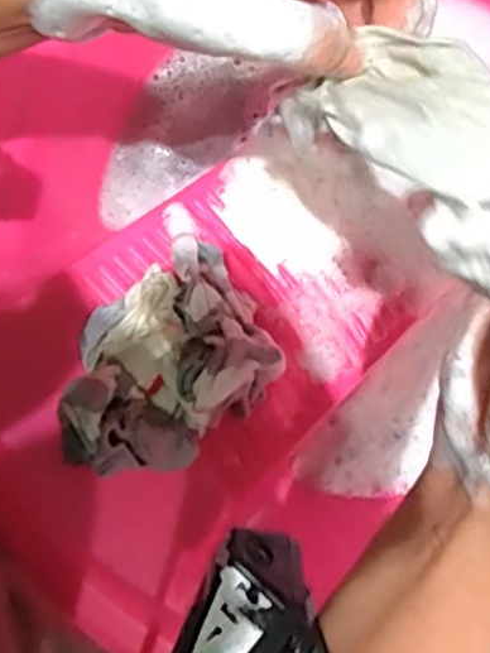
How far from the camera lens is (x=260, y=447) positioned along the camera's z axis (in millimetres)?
421

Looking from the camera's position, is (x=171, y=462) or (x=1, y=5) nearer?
(x=1, y=5)

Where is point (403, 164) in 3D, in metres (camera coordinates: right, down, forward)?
(0.052, -0.053, 0.236)

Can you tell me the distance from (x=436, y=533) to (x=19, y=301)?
0.794 ft

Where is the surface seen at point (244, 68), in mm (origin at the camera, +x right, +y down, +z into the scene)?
(-1, -189, 516)

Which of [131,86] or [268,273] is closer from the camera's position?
[268,273]

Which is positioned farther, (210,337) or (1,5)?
(210,337)

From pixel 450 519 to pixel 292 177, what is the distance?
0.24 metres

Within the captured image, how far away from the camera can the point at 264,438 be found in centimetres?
42.1

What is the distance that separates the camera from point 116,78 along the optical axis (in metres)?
0.49

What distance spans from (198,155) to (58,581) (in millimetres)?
274

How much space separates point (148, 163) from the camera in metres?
0.52

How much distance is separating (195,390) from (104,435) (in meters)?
0.05

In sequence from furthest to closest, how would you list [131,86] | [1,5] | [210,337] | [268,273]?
[131,86] → [268,273] → [210,337] → [1,5]

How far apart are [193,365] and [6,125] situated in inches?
7.18

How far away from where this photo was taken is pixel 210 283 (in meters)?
0.41

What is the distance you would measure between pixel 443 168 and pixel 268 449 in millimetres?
227

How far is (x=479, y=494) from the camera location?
252 millimetres

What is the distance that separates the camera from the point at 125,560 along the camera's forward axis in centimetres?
39.2

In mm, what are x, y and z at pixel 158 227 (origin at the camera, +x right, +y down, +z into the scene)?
(-51, -59, 430)

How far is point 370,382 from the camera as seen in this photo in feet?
1.69

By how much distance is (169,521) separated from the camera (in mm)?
402

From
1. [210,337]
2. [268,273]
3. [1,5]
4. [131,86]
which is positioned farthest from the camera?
[131,86]
